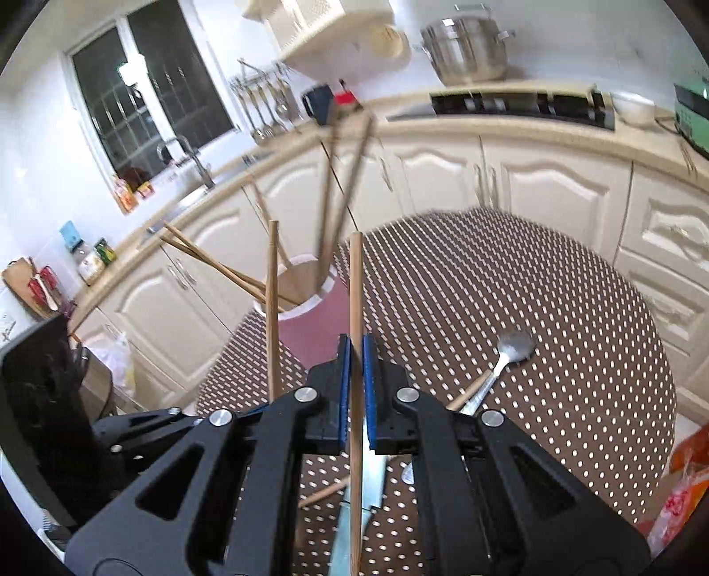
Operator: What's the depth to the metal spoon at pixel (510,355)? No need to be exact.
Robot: 21 centimetres
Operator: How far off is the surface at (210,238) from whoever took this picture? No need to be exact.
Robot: 103 centimetres
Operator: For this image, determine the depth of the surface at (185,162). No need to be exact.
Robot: 121 centimetres
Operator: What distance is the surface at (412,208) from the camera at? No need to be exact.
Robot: 100 centimetres
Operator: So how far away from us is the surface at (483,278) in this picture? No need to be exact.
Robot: 30 centimetres
